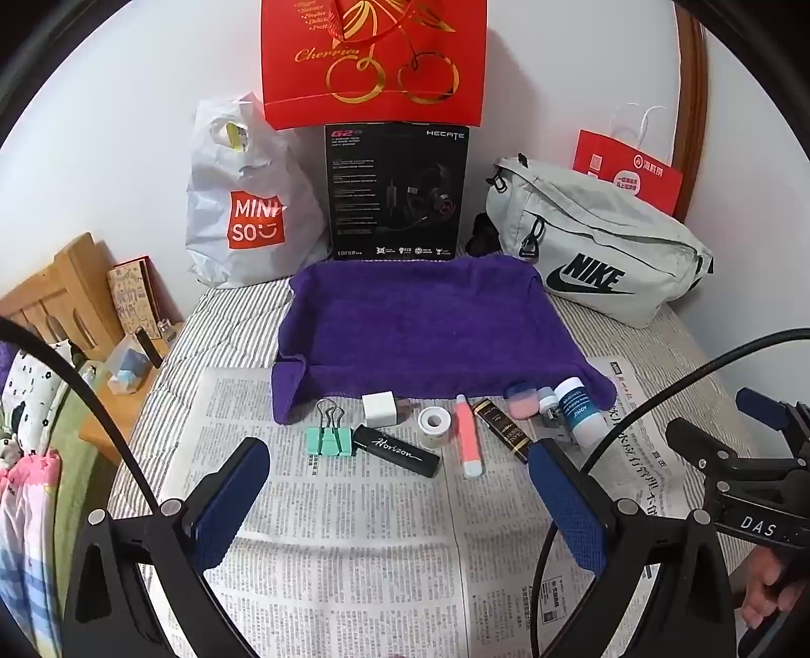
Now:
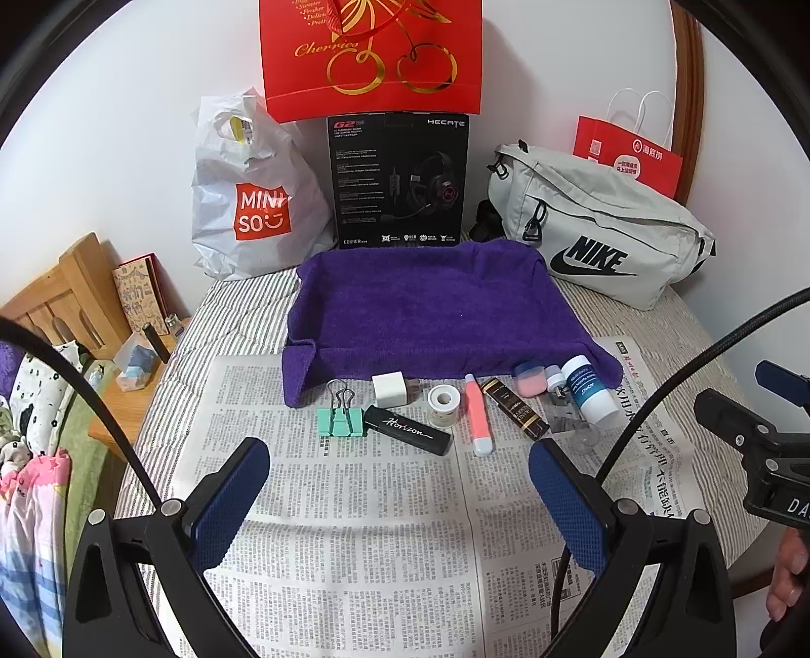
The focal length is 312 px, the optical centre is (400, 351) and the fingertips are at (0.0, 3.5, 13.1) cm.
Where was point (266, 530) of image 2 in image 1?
[253, 548]
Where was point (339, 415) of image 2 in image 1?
[328, 434]
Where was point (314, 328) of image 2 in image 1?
[305, 343]
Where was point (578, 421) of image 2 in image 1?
[569, 444]
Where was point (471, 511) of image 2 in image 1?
[458, 535]
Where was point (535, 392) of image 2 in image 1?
[527, 414]
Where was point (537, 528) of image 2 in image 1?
[525, 552]
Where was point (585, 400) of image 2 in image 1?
[577, 423]
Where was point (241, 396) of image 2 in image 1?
[230, 410]
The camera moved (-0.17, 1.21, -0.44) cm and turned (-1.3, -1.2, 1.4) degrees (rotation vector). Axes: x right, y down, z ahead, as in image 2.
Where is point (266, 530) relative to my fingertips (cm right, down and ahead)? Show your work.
Same point in image 1: (253, 548)
Lens distortion: too large to triangulate
Estimated depth ≈ 20.4 cm
Right of the camera ≈ -10.8 cm
Down from the camera ≈ 14.4 cm
Offset = (right, down, depth) - fingertips = (-10.8, 14.4, 20.4) - (0.0, 3.5, 13.1) = (-10.8, 10.9, 7.3) cm
Would the fingertips close on that exact spot? no
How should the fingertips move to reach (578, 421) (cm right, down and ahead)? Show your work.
Same point in image 1: (569, 444)
Lens distortion: too large to triangulate
Estimated depth ≈ 27.6 cm
Right of the camera ≈ 18.3 cm
Down from the camera ≈ 7.2 cm
Offset = (right, down, depth) - fingertips = (18.3, 7.2, 27.6) - (0.0, 3.5, 13.1) = (18.3, 3.7, 14.5) cm
Would the fingertips close on that exact spot? no
